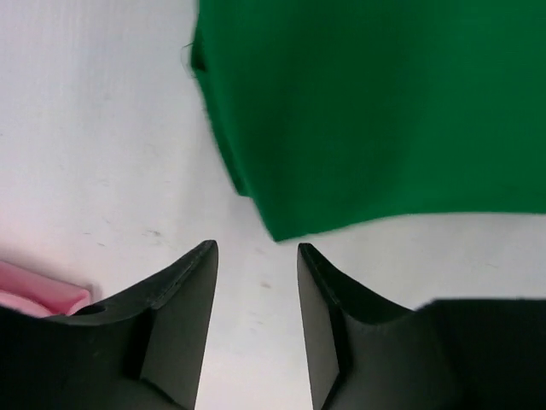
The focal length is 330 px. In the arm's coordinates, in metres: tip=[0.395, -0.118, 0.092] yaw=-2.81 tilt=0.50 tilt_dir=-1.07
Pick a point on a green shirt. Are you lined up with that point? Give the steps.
Green shirt: at (375, 112)
Going straight down, the gripper lands at: (266, 213)
Error right in the image ≈ 0.054 m
Error up in the image ≈ 0.055 m
Image right, in the arm's axes = (cos(yaw), sin(yaw)) = (cos(-2.81), sin(-2.81)) = (-0.946, -0.326)
Image up, in the arm's axes = (-sin(yaw), cos(yaw)) = (0.326, -0.946)
Move = error right * image right + error up * image up = 0.054 * (-0.946, -0.326) + 0.055 * (0.326, -0.946) = (-0.033, -0.070) m
Goal = tip + move = (0.395, -0.118) + (-0.033, -0.070) = (0.362, -0.188) m
Distance to move = sqrt((-0.033)^2 + (-0.070)^2) = 0.077 m
Lined up (within 0.02 m)? 0.077 >= 0.02, so no
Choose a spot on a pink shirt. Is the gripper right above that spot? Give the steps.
Pink shirt: at (38, 293)
Going straight down, the gripper lands at: (266, 213)
Error right in the image ≈ -0.167 m
Error up in the image ≈ -0.075 m
Image right, in the arm's axes = (cos(yaw), sin(yaw)) = (cos(-2.81), sin(-2.81)) = (-0.946, -0.326)
Image up, in the arm's axes = (-sin(yaw), cos(yaw)) = (0.326, -0.946)
Move = error right * image right + error up * image up = -0.167 * (-0.946, -0.326) + (-0.075) * (0.326, -0.946) = (0.134, 0.125) m
Goal = tip + move = (0.395, -0.118) + (0.134, 0.125) = (0.529, 0.007) m
Distance to move = sqrt(0.134^2 + 0.125^2) = 0.183 m
Lined up (within 0.02 m)? 0.183 >= 0.02, so no
